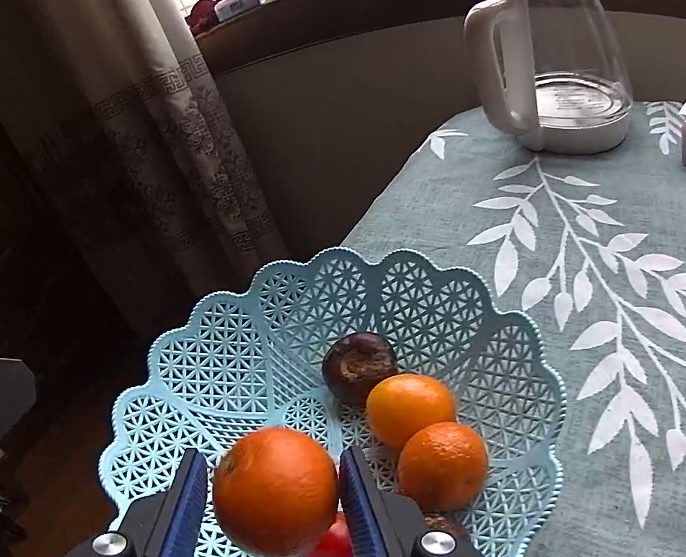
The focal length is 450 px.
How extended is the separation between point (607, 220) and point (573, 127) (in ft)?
0.414

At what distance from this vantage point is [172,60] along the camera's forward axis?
78.8 centimetres

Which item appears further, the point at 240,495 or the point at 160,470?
the point at 160,470

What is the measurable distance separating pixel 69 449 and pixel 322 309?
1538mm

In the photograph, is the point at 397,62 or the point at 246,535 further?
the point at 397,62

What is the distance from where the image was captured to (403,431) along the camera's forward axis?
194 millimetres

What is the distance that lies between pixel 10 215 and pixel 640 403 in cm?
165.7

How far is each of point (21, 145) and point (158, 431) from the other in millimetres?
1392

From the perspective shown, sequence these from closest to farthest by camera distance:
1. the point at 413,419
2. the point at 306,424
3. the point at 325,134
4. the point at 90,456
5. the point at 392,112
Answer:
the point at 413,419, the point at 306,424, the point at 392,112, the point at 325,134, the point at 90,456

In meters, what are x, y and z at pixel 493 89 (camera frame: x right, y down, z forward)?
(0.140, -0.173, 0.362)

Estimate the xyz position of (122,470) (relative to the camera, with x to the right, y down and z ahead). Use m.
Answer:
(-0.107, 0.093, 0.183)

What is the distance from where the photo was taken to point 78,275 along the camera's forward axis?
1.436 m

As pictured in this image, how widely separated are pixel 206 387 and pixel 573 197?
0.317 metres

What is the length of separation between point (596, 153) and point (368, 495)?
427mm

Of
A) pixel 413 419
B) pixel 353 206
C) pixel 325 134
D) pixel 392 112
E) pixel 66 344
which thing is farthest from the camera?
pixel 66 344

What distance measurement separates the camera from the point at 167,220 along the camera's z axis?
106.3 cm

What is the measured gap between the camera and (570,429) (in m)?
0.198

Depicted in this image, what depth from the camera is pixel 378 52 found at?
2.342 feet

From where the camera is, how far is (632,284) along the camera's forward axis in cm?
25.2

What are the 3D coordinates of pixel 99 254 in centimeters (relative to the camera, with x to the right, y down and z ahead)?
(-82.0, -10.6, 135.3)

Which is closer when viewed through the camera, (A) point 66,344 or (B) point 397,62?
(B) point 397,62

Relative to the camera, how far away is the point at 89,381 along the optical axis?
154.0cm

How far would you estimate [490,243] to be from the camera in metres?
0.318
